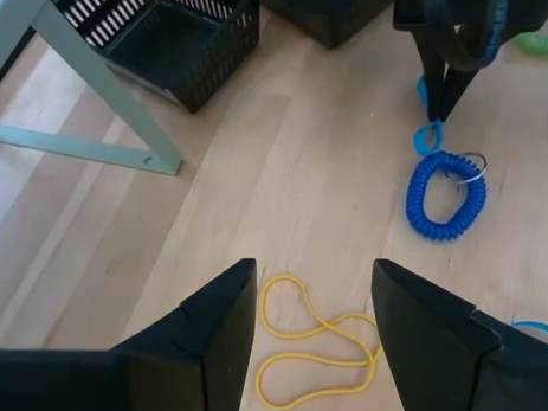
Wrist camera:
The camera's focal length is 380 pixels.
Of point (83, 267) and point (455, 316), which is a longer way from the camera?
Point (83, 267)
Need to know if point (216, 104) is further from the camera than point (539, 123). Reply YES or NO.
YES
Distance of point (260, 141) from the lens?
Approximately 28.1 cm
